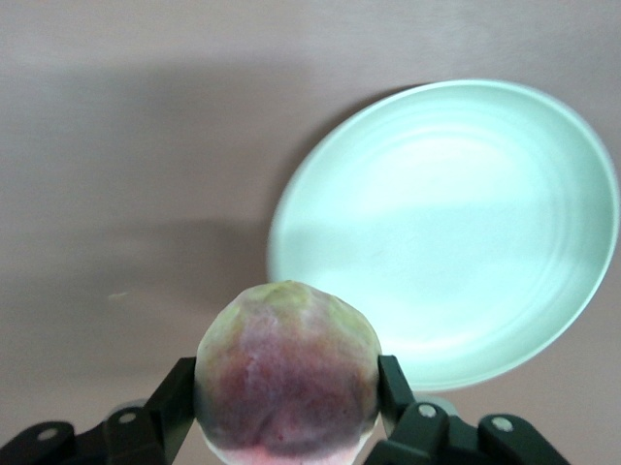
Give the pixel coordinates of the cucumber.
not in this picture

Based on this photo, what's the distance between the plate at pixel (466, 233) and pixel (598, 144)?
9.4 centimetres

When you look at this picture and think about how far things are from the camera, which would you say is nearer, the peach or pixel (298, 198)?
the peach

